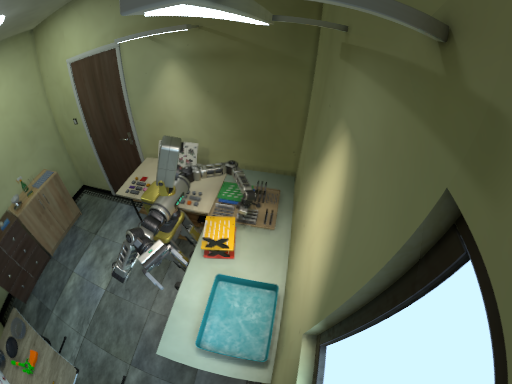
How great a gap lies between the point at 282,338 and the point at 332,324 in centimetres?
61.9

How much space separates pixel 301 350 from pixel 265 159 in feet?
5.268

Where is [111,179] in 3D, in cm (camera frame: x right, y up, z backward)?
(-203.3, 17.6, -254.0)

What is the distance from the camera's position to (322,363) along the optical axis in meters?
0.442

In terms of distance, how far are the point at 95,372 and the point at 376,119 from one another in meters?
2.569

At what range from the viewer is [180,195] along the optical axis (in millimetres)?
1179

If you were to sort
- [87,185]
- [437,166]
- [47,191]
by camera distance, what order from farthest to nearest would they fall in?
[87,185] > [47,191] > [437,166]

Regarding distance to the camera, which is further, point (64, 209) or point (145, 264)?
point (64, 209)

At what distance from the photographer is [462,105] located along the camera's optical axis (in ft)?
0.363

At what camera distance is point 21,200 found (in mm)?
1477

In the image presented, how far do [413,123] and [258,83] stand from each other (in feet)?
4.817

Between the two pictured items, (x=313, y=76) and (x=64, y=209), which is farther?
(x=64, y=209)

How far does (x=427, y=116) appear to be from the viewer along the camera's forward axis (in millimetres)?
167

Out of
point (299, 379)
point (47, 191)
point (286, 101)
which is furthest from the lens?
point (47, 191)

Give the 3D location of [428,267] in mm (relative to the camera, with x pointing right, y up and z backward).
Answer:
(204, -89, -185)

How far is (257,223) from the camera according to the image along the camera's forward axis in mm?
1544

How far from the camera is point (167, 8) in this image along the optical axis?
0.405ft

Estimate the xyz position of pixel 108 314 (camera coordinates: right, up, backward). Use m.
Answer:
(-1.473, -1.223, -1.536)

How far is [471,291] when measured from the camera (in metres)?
0.120

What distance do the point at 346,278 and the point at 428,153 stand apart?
264mm

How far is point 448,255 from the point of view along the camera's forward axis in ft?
0.509

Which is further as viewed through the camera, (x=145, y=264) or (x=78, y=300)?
(x=78, y=300)

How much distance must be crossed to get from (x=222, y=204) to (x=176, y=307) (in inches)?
32.51
